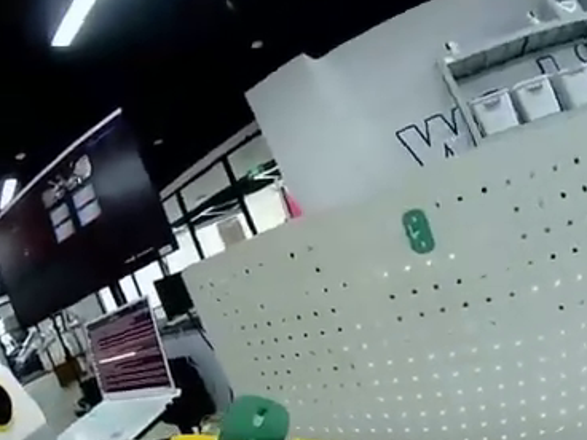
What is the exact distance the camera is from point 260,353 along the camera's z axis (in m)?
0.459

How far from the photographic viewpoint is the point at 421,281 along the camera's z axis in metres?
0.325

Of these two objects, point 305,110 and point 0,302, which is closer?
point 305,110

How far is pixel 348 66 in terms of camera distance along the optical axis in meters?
2.757

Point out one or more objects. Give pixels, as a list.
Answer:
- green wire hook assembly [251, 439]

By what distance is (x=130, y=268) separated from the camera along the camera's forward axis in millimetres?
652

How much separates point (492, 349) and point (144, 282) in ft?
19.246

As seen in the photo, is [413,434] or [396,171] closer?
[413,434]

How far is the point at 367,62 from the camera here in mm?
2664

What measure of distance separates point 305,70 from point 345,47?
43.4 cm

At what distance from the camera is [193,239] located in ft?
15.630

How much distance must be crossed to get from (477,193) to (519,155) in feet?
0.189

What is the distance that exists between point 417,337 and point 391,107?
263.1 centimetres

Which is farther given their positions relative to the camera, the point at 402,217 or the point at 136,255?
the point at 136,255

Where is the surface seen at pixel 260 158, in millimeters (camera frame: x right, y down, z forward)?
(-375, -744, 4013)

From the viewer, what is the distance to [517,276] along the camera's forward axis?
0.888ft

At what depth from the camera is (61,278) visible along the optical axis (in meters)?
0.675

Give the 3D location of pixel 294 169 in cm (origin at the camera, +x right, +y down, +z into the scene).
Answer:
(1.4, -44.8, 298.9)
